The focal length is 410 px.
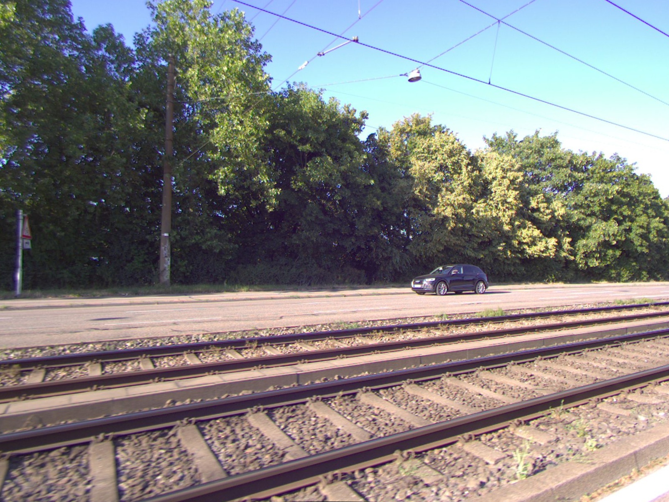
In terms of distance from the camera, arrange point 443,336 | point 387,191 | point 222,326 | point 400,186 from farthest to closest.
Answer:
point 387,191 > point 400,186 > point 222,326 > point 443,336

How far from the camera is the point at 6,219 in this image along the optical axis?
1775cm

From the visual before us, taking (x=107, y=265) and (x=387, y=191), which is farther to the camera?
(x=387, y=191)

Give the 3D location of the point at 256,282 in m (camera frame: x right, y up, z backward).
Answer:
(-4.42, -1.72, -23.19)

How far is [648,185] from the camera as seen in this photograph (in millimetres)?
45066

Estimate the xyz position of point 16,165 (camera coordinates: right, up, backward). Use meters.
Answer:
(-16.22, 4.22, -20.86)

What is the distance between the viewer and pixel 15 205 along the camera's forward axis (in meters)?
18.1

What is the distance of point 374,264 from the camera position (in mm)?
29477

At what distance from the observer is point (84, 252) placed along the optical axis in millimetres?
21026

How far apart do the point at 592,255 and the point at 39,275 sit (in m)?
41.8

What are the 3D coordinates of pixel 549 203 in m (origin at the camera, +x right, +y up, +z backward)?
(18.77, 3.98, -36.15)

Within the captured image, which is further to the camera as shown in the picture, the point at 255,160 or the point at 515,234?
the point at 515,234

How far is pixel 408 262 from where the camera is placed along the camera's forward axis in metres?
29.0

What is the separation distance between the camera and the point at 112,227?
71.9ft

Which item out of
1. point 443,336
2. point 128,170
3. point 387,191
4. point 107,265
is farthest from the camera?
point 387,191

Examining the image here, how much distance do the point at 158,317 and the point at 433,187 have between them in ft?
84.0

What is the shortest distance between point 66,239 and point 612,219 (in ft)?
137

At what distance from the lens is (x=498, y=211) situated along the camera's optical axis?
32.2m

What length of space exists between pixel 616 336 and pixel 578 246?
106 feet

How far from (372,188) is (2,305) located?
761 inches

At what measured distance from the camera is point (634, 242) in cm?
3920

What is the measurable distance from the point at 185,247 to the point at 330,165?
9.08 metres

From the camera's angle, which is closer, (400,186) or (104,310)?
(104,310)
